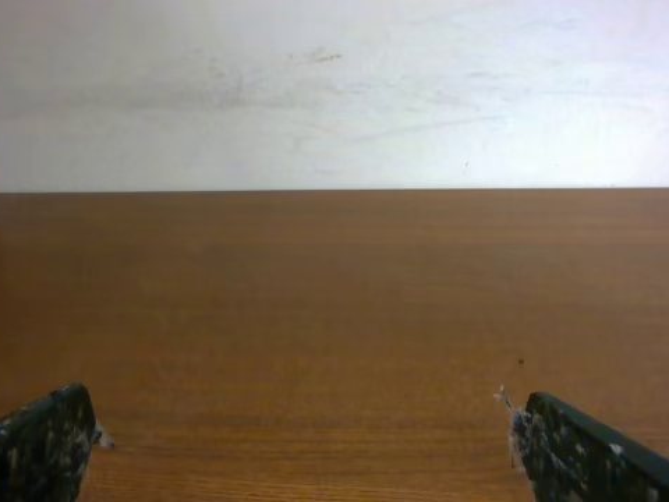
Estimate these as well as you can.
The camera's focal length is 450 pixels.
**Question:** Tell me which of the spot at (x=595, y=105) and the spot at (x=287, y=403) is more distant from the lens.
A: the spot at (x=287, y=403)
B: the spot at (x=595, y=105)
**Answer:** B

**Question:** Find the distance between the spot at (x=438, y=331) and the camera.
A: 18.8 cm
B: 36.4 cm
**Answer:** B

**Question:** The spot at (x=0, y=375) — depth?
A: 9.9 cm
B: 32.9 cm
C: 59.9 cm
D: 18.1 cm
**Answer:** B

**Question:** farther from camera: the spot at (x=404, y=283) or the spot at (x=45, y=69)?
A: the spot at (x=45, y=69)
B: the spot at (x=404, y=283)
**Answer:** A

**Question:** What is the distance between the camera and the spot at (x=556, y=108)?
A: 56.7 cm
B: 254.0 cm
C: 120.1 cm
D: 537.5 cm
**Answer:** A

